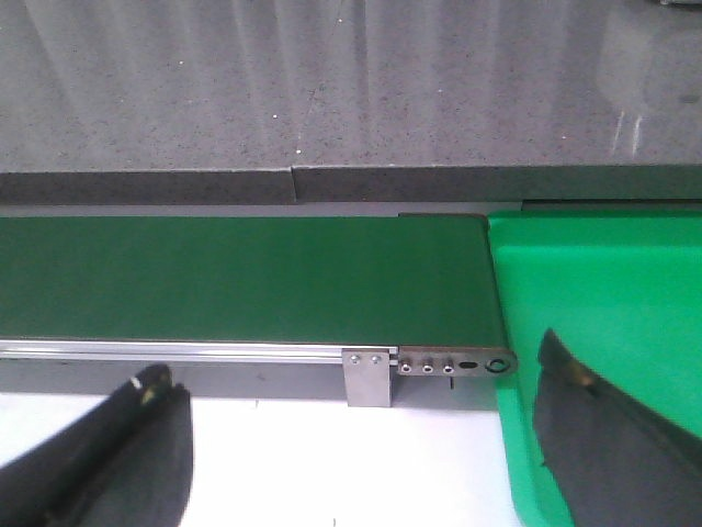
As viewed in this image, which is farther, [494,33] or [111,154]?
[494,33]

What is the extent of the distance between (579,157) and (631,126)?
0.278ft

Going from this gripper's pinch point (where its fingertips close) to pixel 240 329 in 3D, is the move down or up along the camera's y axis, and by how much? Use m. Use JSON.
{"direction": "down", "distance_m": 0.026}

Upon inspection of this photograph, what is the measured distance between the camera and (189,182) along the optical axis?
533 millimetres

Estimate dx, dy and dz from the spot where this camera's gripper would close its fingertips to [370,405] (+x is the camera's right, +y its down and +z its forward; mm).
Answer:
(15, 87, 301)

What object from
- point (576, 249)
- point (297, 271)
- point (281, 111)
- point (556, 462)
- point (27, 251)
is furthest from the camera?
point (281, 111)

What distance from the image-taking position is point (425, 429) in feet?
1.32

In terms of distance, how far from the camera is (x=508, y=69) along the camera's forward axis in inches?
26.21

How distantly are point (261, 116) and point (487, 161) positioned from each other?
0.846ft

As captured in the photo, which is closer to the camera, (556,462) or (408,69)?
(556,462)

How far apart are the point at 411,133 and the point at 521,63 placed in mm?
225

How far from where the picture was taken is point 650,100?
0.58m

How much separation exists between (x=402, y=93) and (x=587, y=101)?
0.660 feet

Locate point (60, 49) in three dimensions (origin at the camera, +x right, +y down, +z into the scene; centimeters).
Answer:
(-42.8, -29.9, 81.3)

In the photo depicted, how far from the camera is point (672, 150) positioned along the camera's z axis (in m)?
0.49

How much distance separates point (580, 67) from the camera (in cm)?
65.6

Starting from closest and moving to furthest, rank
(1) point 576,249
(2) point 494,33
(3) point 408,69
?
(1) point 576,249, (3) point 408,69, (2) point 494,33

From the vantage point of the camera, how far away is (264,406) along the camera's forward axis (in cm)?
42.5

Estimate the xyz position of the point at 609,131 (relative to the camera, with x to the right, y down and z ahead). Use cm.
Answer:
(25.6, -11.7, 53.2)

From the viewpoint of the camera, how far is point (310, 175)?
0.52 meters

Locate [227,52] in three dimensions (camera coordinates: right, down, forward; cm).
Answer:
(-17.0, -28.1, 76.9)

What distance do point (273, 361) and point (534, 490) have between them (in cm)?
18.9

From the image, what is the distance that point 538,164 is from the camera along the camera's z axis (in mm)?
494

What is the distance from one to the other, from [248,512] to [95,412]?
12.26 inches

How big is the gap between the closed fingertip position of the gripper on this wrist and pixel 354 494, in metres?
0.28

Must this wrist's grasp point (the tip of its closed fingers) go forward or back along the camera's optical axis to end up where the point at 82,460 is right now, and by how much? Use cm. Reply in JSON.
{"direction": "back", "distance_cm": 3.9}

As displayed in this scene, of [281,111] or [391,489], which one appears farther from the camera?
[281,111]
